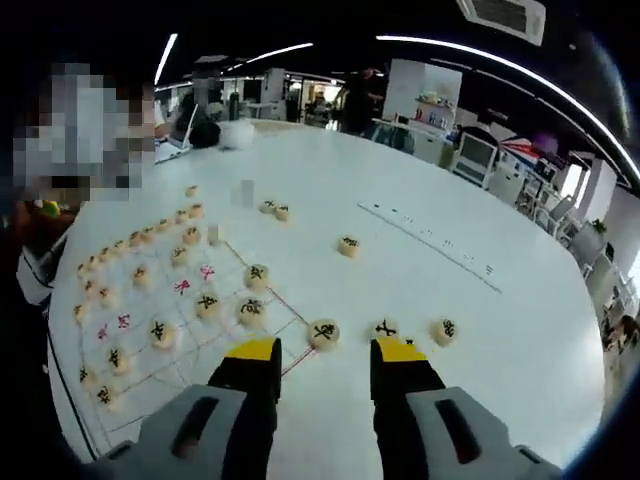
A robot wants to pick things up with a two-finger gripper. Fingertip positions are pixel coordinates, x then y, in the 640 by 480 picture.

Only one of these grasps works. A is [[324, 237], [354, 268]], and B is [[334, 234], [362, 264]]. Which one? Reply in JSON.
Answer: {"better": "B", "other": "slips"}

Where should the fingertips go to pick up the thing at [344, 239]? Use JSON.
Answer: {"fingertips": [[330, 243], [367, 252]]}

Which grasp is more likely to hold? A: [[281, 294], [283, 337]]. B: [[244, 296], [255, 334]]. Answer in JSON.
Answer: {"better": "B", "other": "misses"}

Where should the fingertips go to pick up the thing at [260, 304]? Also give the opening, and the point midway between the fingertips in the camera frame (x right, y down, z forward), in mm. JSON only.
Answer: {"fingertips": [[228, 321], [276, 308]], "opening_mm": 47, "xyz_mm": [-66, 67, 175]}

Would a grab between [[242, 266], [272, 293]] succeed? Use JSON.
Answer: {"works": true}

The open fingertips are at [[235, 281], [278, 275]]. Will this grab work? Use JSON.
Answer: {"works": true}

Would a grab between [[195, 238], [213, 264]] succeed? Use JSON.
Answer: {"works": false, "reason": "misses"}

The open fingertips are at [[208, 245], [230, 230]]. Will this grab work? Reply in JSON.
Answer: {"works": false, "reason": "slips"}

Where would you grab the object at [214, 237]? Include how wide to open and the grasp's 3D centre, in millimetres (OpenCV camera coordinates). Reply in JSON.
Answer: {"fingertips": [[207, 227], [228, 249]], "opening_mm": 64, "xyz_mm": [-143, -5, 253]}

